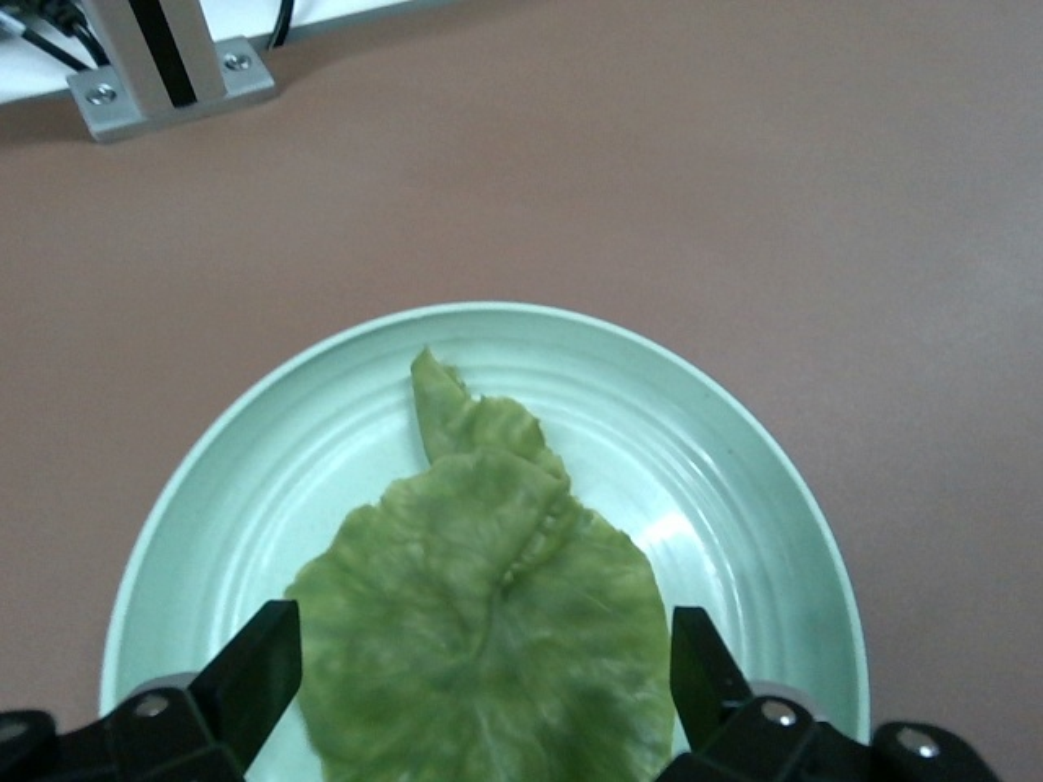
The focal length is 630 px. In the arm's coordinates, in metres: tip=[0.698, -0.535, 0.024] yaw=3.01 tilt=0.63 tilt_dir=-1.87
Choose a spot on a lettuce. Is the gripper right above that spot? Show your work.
Lettuce: at (491, 619)
Where the gripper would land: (484, 644)
Offset right in the image ≈ 0.002 m
Offset up in the image ≈ 0.006 m
Image right, in the arm's axes = (cos(yaw), sin(yaw)) = (cos(3.01), sin(3.01)) = (-0.991, 0.131)
Image up, in the arm's axes = (-sin(yaw), cos(yaw)) = (-0.131, -0.991)
Move = offset right × image right + offset up × image up = 0.002 × (-0.991, 0.131) + 0.006 × (-0.131, -0.991) = (-0.003, -0.006) m
Goal = tip + move = (0.698, -0.535) + (-0.003, -0.006) = (0.695, -0.541) m
Distance to move = √((-0.003)² + (-0.006)²) = 0.007 m
Lined up (within 0.02 m)? 0.007 < 0.02, so yes
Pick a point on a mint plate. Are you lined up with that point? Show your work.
Mint plate: at (734, 442)
Where the gripper would land: (484, 644)
Offset right in the image ≈ 0.080 m
Offset up in the image ≈ 0.061 m
Image right, in the arm's axes = (cos(yaw), sin(yaw)) = (cos(3.01), sin(3.01)) = (-0.991, 0.131)
Image up, in the arm's axes = (-sin(yaw), cos(yaw)) = (-0.131, -0.991)
Move = offset right × image right + offset up × image up = 0.080 × (-0.991, 0.131) + 0.061 × (-0.131, -0.991) = (-0.087, -0.050) m
Goal = tip + move = (0.698, -0.535) + (-0.087, -0.050) = (0.611, -0.585) m
Distance to move = √((-0.087)² + (-0.050)²) = 0.100 m
Lined up (within 0.02 m)? 0.100 ≥ 0.02, so no
